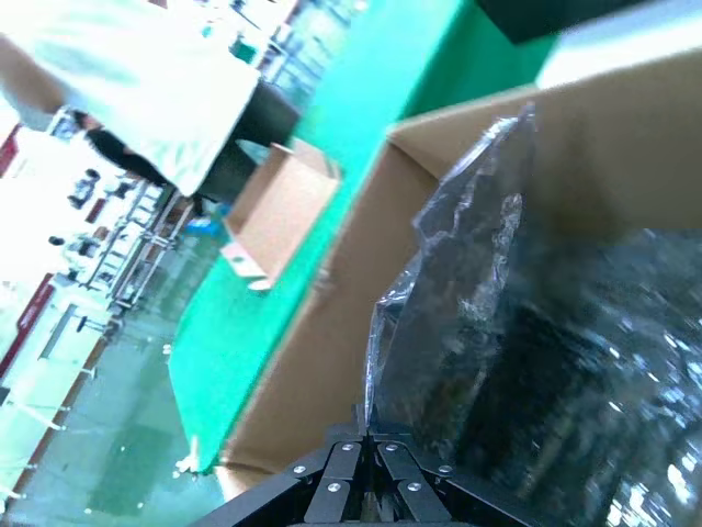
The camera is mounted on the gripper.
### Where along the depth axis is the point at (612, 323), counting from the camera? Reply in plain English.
From where the picture was taken, the point at (612, 323) is about 22.3 centimeters away.

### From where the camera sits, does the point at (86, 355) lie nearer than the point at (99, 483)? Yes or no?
no

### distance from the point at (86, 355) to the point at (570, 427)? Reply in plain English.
The point at (570, 427) lies at a distance from the point at (86, 355) of about 884.5 centimeters.

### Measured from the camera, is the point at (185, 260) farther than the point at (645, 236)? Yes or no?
yes

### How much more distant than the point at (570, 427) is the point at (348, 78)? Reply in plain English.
Along the optical axis, the point at (348, 78) lies beyond the point at (570, 427) by 84.5 centimeters.

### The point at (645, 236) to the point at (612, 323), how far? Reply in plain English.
The distance of the point at (645, 236) from the point at (612, 323) is about 5.2 centimeters.

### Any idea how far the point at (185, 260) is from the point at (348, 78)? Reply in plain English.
In the real scene, the point at (185, 260) and the point at (348, 78) are separated by 525.1 centimeters, point to point.

